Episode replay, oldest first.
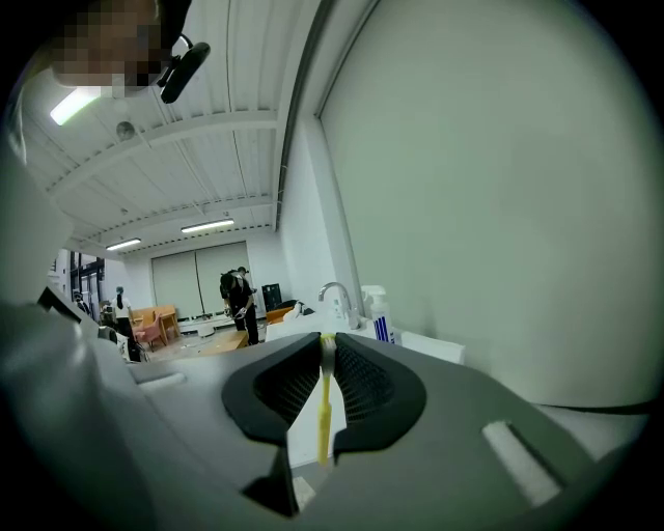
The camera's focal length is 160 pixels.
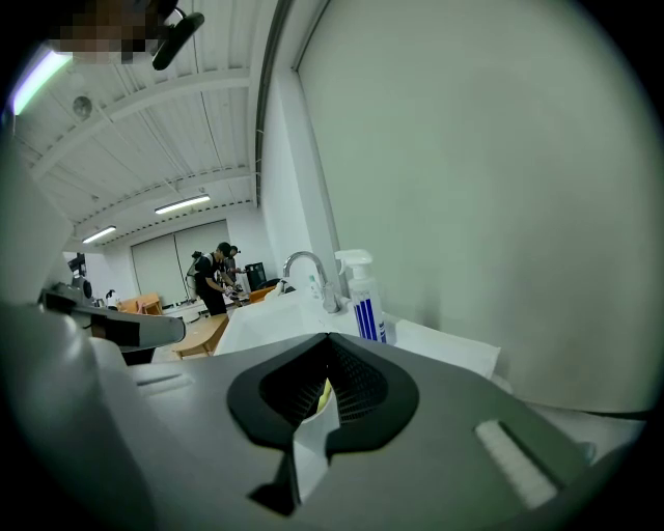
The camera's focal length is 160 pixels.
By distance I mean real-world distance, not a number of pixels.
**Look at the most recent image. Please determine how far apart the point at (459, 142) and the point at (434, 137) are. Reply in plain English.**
Between the point at (459, 142) and the point at (434, 137), the distance is 7.3 cm.

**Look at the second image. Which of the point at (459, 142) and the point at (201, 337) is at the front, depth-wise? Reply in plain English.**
Checking the point at (459, 142) against the point at (201, 337), the one with less depth is the point at (459, 142).

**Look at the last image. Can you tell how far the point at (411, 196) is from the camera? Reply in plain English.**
Seen from the camera, the point at (411, 196) lies at a depth of 43.7 cm.

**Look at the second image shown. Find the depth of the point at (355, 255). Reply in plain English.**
The point at (355, 255) is at a depth of 31.8 cm.

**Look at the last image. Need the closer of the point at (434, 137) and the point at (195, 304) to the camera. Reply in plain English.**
Between the point at (434, 137) and the point at (195, 304), the lens is nearest to the point at (434, 137).

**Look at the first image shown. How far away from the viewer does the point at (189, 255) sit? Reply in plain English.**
Relative to the camera, the point at (189, 255) sits at a depth of 393.5 cm.

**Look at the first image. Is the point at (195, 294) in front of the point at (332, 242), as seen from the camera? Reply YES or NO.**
NO

